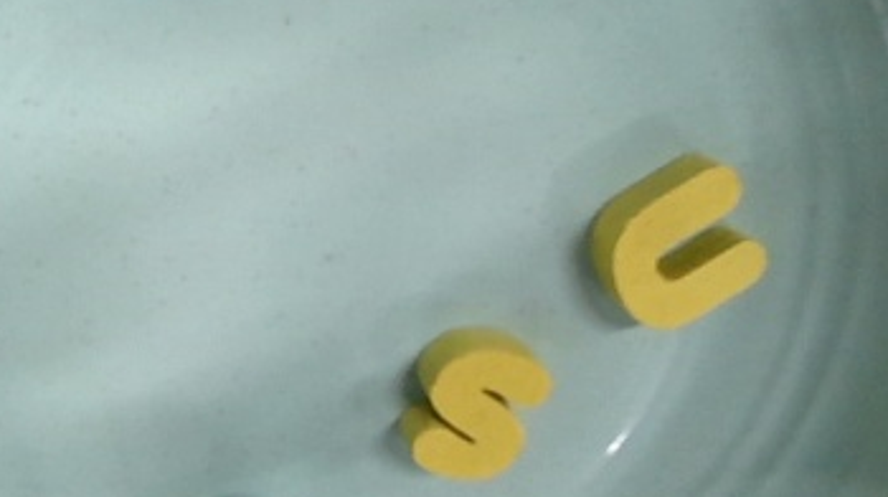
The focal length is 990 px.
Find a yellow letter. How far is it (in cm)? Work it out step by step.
Position in the image: (478, 371)
Endpoints: (436, 472), (504, 336)
Apparent span = √((504 − 436)² + (472 − 336)²) = 152 px
Actual span ≈ 2.6 cm
Depth = focal length × actual span / apparent span = 990 × 2.6 / 152 = 16.9 cm
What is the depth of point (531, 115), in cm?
14.8
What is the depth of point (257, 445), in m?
0.165
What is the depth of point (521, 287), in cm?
16.0
